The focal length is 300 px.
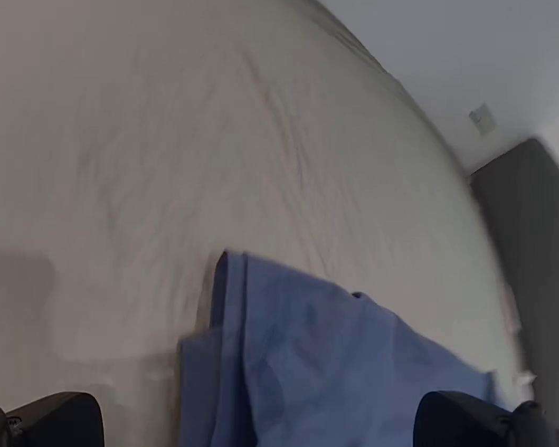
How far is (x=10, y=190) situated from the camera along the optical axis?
0.345ft

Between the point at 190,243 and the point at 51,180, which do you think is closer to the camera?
the point at 51,180

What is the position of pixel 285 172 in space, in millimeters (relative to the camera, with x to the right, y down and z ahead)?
(5, -44, 257)

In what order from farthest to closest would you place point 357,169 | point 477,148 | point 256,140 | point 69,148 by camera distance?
1. point 477,148
2. point 357,169
3. point 256,140
4. point 69,148

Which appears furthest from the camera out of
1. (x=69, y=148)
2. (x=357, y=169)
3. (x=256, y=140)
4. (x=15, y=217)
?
(x=357, y=169)

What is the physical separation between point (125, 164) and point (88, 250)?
0.058 m

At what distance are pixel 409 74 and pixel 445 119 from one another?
1.028 feet

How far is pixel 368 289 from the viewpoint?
0.265 m

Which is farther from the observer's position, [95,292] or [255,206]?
[255,206]

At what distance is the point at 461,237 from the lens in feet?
2.227

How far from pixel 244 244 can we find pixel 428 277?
31.9 centimetres

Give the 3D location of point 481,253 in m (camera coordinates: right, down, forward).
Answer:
(0.665, 0.083, 0.846)

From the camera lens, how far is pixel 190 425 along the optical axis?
0.111 meters

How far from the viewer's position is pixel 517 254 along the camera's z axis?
1086mm

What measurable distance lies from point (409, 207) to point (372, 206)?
0.140 meters

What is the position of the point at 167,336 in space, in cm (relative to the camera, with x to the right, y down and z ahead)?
(-5.3, 5.3, 12.9)

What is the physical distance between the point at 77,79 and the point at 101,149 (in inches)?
2.63

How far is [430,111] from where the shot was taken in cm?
130.9

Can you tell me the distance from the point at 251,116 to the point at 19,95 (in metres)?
0.192

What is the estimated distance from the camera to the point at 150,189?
6.33 inches

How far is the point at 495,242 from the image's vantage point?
1.205m

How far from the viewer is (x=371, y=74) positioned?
0.842 metres

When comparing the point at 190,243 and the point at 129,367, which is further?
the point at 190,243
